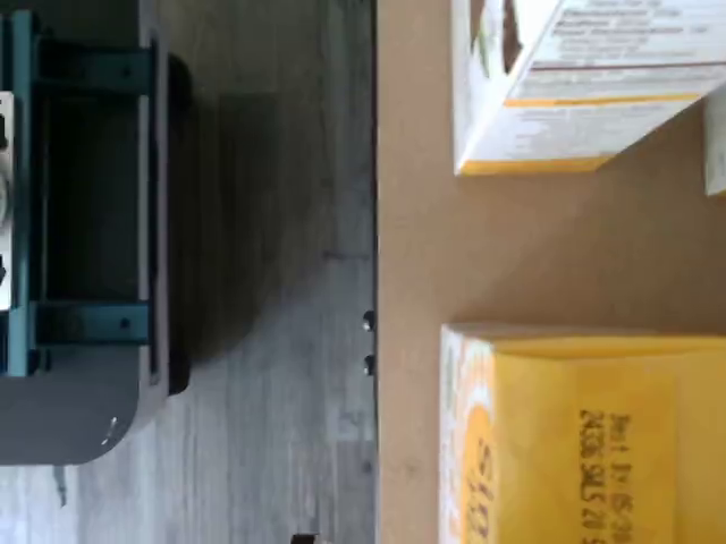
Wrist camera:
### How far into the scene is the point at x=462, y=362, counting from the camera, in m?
Looks like 0.17 meters.

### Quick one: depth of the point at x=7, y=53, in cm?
61 centimeters, roughly.

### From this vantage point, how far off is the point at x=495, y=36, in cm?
16 centimeters or so.

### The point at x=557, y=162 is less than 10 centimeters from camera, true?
No.

